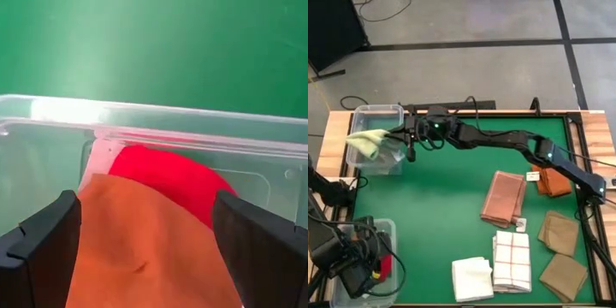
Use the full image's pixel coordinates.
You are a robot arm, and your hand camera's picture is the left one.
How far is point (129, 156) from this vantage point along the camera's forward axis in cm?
24.2

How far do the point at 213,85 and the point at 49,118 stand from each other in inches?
7.14

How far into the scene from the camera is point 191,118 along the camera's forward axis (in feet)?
0.453

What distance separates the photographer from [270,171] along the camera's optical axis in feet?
0.919

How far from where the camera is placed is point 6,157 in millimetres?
277

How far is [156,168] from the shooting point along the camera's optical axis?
0.235 m

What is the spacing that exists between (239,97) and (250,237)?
0.213 metres

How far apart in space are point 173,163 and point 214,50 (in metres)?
0.118

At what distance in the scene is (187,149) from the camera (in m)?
0.272

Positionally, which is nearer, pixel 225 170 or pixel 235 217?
pixel 235 217

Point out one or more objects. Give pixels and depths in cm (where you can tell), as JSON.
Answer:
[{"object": "red towel", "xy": [176, 175], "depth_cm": 23.4}, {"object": "orange towel", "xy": [142, 256]}]

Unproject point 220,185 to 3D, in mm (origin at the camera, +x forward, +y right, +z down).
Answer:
(238, 54, 26)

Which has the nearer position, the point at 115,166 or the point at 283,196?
the point at 115,166

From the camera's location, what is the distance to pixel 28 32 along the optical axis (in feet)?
0.873

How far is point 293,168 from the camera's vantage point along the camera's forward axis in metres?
0.280

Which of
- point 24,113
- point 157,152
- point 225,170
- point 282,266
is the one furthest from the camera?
point 225,170

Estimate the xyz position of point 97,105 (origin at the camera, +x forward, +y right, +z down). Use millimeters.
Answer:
(137, -28, -24)

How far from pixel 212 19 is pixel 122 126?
18.4 cm
